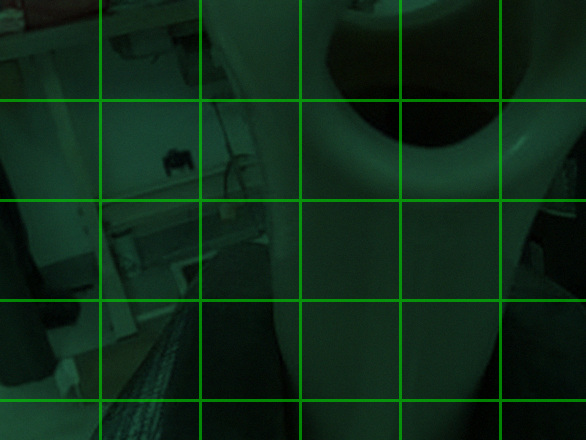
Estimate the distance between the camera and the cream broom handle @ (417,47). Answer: 2.5 inches
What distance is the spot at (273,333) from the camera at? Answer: 3.0 inches
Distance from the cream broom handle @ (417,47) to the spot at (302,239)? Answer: 0.7 inches
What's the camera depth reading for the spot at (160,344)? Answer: 3.1 inches
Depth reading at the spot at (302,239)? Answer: 2.5 inches
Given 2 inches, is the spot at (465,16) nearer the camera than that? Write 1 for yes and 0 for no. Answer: 0
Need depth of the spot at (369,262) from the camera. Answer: 2.4 inches
